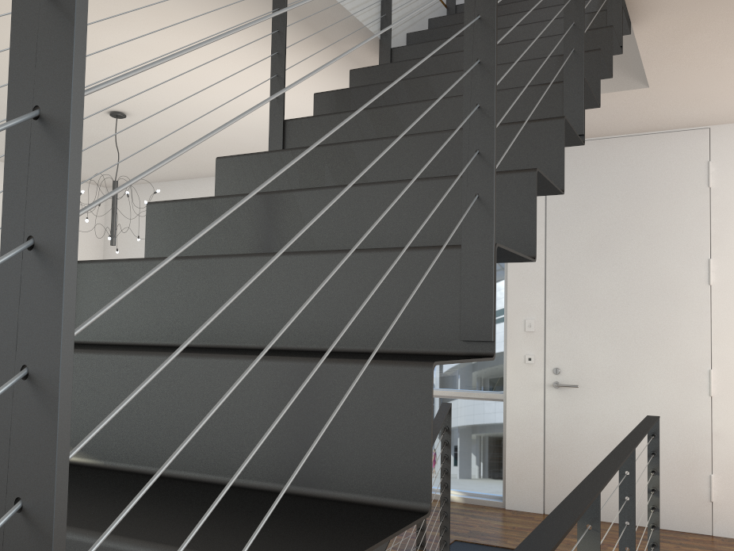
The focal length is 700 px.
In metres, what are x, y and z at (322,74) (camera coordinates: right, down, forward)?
(-0.20, -0.91, 3.22)

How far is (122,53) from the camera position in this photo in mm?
3028

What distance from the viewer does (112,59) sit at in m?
3.10

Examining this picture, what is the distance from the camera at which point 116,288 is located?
1351 millimetres

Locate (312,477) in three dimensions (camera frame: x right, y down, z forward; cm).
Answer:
(-7, 25, 85)

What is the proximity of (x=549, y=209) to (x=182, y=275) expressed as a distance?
3261 mm

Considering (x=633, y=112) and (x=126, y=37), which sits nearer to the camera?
(x=126, y=37)

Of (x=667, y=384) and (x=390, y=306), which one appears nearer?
(x=390, y=306)

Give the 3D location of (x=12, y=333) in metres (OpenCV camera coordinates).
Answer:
(-0.18, 0.03, 0.37)

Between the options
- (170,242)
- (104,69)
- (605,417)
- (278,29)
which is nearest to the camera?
(170,242)

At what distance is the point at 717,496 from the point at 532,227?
3.13m

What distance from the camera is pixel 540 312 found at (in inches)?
164

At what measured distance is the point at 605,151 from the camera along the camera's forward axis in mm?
4069

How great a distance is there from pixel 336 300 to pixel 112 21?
6.87ft

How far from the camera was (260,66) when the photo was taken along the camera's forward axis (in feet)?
10.3

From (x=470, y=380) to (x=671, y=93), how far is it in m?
2.01

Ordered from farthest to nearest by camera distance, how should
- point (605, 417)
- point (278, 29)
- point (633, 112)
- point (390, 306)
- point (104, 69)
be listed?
point (605, 417), point (633, 112), point (104, 69), point (278, 29), point (390, 306)

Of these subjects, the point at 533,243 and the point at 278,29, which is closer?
the point at 533,243

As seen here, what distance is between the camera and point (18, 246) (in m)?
0.36

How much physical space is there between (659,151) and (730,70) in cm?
91

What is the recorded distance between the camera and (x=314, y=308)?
3.76ft

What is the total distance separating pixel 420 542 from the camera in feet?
10.9

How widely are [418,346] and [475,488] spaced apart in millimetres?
3556
